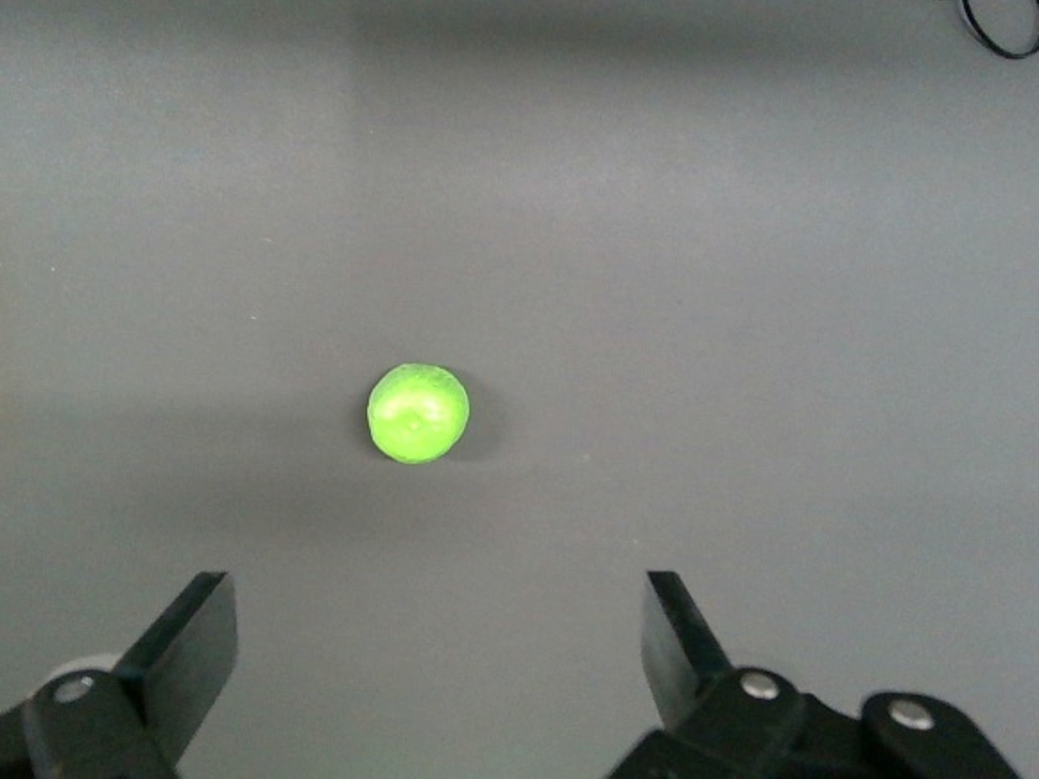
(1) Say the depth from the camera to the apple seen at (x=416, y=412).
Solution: 19.3 in
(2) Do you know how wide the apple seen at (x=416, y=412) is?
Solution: 3.0 in
